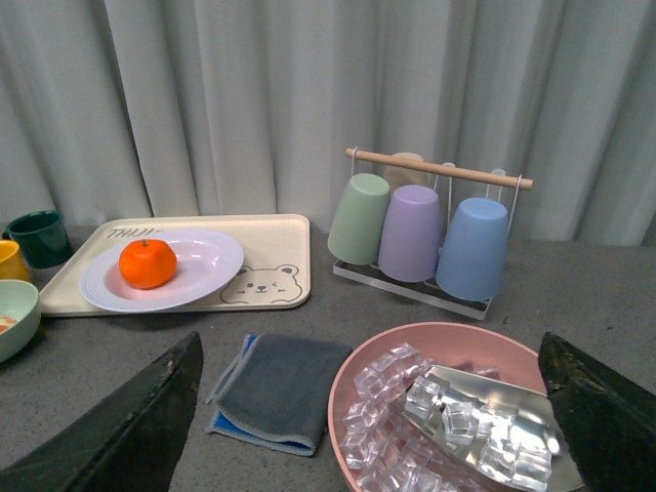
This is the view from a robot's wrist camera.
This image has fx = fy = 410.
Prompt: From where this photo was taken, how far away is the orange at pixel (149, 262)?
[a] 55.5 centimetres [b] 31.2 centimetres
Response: [a] 55.5 centimetres

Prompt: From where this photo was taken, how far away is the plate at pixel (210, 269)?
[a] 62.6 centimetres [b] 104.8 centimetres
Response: [a] 62.6 centimetres

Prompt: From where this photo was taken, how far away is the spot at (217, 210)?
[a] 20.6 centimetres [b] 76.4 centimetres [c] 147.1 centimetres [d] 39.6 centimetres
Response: [b] 76.4 centimetres

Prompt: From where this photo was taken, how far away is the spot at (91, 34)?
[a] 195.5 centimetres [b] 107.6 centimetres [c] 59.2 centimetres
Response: [c] 59.2 centimetres

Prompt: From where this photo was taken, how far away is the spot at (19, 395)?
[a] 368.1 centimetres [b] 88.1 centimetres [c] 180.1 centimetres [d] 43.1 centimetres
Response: [d] 43.1 centimetres

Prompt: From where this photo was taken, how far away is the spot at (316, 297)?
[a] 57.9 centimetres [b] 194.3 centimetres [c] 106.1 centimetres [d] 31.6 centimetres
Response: [a] 57.9 centimetres

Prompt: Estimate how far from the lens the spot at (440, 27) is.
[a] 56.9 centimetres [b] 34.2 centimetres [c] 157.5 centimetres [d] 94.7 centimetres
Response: [a] 56.9 centimetres

